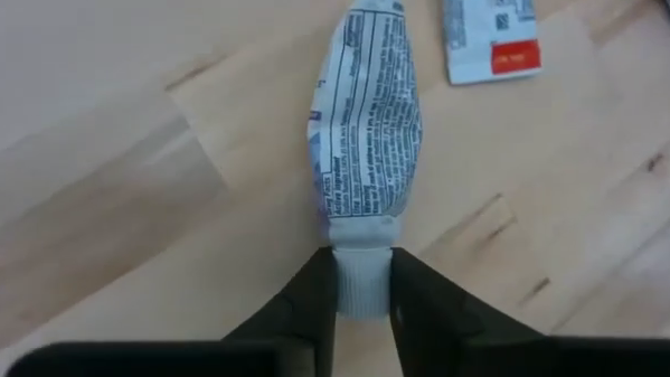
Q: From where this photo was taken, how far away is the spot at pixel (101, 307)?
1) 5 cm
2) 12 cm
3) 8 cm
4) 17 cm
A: 3
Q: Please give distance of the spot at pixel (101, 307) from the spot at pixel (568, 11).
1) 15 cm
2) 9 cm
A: 1
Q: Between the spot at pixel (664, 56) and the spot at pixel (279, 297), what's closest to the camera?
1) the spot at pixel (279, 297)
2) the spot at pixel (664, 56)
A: 1
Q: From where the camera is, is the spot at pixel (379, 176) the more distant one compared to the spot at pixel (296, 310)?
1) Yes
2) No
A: 1
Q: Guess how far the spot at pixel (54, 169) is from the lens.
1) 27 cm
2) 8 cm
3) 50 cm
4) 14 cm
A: 2
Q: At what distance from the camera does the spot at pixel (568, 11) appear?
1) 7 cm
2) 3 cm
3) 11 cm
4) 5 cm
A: 3
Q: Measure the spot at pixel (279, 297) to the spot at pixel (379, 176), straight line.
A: 4 cm
